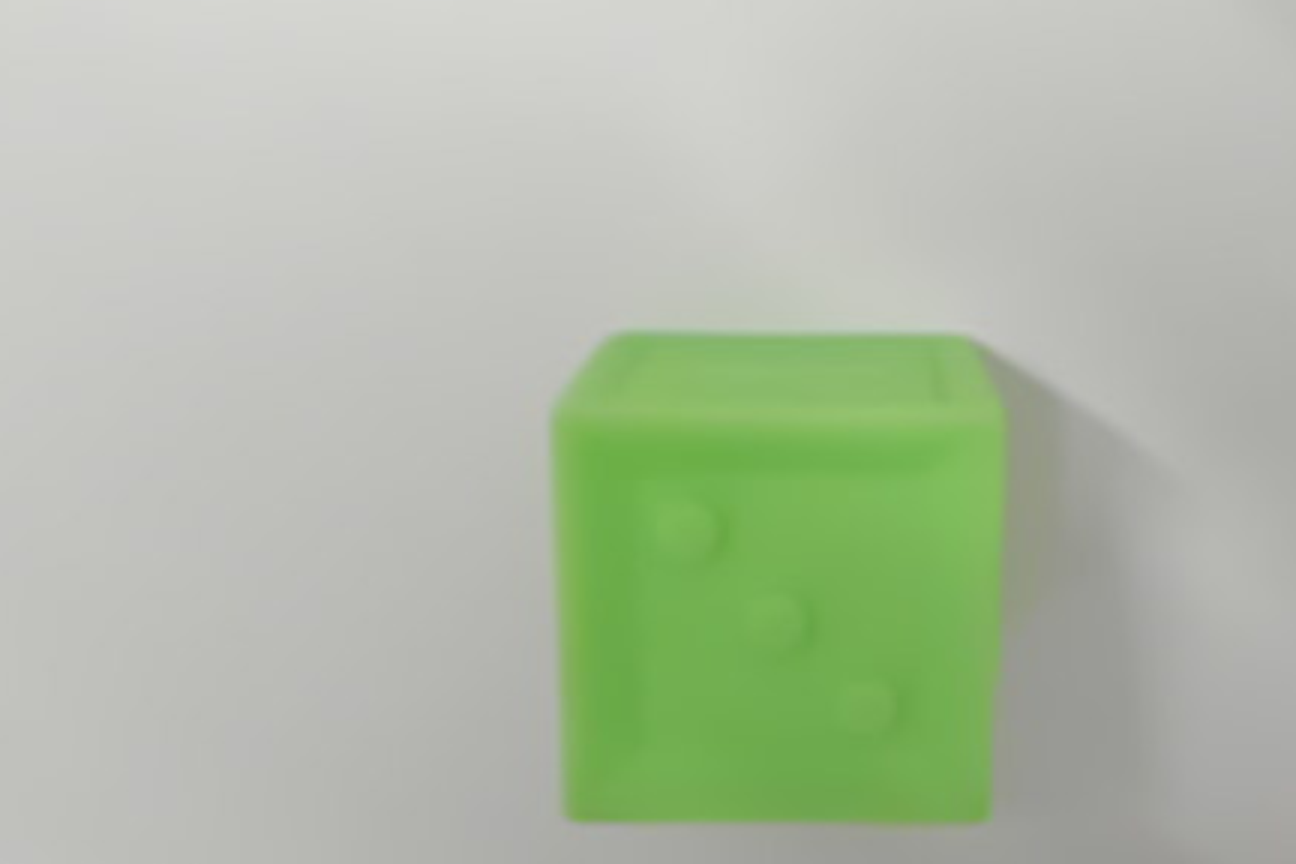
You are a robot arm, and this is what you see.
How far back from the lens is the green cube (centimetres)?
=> 16.6cm
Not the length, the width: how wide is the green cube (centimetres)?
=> 4.9cm
